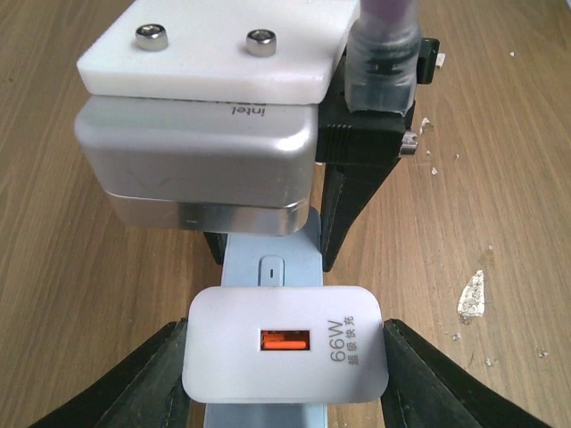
I need the width of the white charger plug. (in millimeters) Answer in a sentence. The white charger plug is roughly 27 mm across.
Next: overall length of the white charger plug. (in millimeters) Answer in a sentence. Taking its longest dimension, the white charger plug measures about 49 mm.
